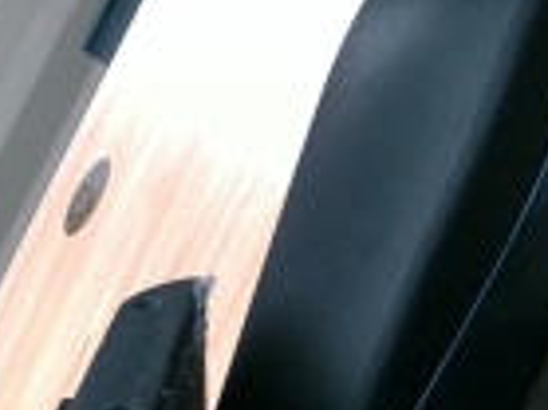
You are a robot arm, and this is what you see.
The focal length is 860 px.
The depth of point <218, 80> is 422 millimeters.
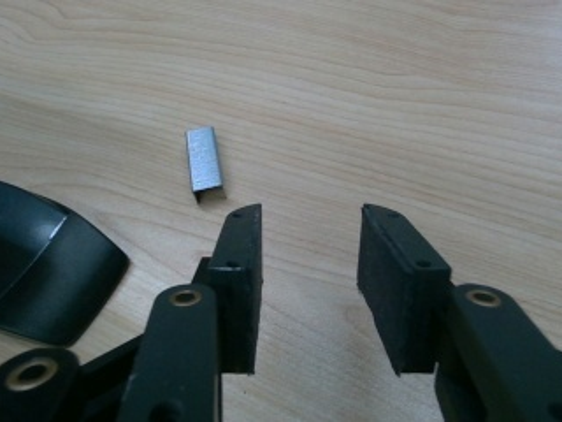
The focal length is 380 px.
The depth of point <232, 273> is 72 millimeters.
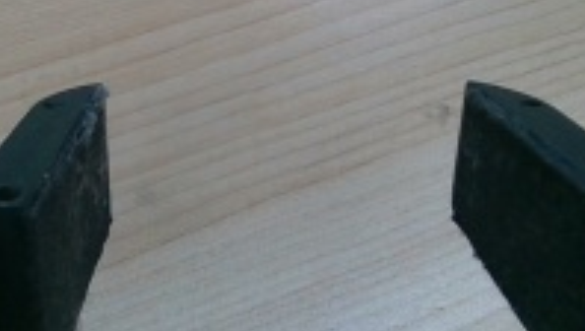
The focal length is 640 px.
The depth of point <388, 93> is 201 millimeters.
